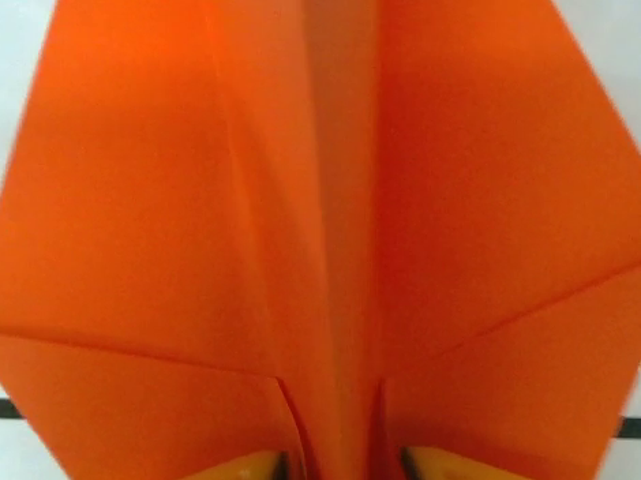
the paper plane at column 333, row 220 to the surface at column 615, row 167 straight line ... 5 centimetres
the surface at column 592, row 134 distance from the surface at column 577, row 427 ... 5 centimetres
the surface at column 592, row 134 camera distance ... 9 centimetres
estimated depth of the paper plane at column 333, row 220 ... 9 centimetres
